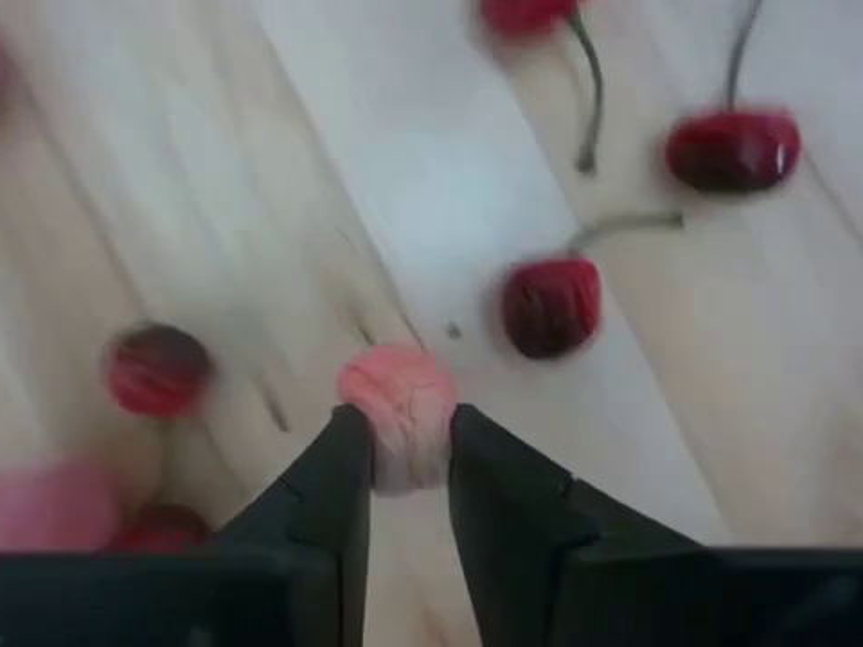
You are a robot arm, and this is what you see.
the small red cherry near (159, 365), width
[centimetres] Digits only.

2.1

